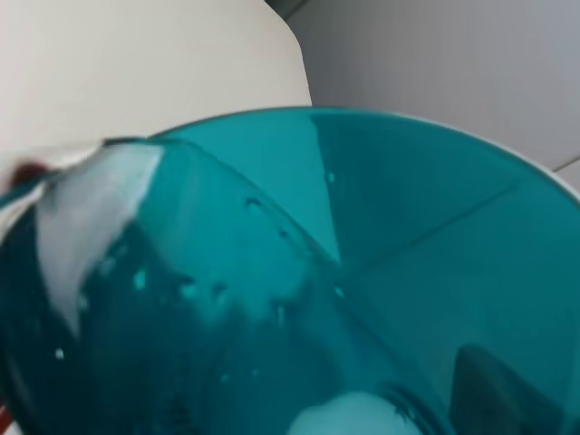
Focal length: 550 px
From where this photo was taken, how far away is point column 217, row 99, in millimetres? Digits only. 394
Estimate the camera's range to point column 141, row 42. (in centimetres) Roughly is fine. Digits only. 35
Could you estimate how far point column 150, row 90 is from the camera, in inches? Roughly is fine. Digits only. 13
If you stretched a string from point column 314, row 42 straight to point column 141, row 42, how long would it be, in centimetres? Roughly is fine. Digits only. 30
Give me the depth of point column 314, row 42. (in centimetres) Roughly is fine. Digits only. 61
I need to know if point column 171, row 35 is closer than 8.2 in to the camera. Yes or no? no
